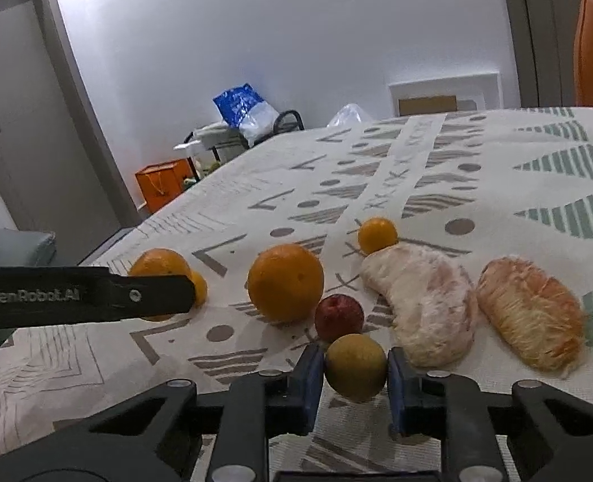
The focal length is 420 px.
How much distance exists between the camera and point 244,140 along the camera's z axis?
2.060 metres

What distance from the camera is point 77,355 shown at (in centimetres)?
26.6

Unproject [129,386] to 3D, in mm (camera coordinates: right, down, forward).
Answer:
(-101, 84, 225)

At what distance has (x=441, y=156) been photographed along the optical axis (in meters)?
0.350

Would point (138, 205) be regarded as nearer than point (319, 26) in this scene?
No

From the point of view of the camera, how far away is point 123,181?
2690mm

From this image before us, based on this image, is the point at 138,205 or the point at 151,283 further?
the point at 138,205

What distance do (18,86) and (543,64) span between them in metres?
2.757

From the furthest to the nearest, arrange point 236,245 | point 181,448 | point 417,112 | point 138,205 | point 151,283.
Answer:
point 138,205
point 417,112
point 236,245
point 151,283
point 181,448

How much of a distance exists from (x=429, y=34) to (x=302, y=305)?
1.584 meters

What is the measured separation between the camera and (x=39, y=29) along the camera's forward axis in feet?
6.854

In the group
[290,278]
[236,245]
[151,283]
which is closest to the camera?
[151,283]

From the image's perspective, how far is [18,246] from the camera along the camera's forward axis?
141.5cm

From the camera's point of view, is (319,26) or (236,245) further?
(319,26)

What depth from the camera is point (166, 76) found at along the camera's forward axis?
2208 millimetres

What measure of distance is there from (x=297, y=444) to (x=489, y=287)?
0.115 meters

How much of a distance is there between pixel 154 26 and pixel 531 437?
2499 mm

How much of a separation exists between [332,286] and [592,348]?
0.150 m

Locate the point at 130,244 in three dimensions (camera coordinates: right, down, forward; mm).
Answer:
(-172, 3, 411)

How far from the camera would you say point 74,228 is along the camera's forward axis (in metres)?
2.482

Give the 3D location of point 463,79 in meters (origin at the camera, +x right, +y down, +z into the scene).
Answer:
(0.633, -0.637, 1.467)

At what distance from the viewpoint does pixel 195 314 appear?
0.890ft

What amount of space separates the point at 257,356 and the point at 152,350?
79 millimetres
